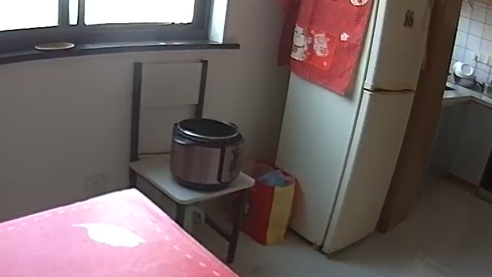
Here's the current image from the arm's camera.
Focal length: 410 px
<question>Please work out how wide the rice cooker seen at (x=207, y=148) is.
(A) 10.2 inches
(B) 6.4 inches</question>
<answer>A</answer>
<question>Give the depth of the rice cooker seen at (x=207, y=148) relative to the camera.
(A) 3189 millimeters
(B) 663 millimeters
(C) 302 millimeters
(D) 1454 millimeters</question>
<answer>D</answer>
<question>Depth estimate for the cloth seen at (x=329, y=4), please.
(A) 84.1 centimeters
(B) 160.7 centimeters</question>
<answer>B</answer>
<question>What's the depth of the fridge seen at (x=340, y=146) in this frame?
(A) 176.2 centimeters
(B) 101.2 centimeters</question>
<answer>A</answer>
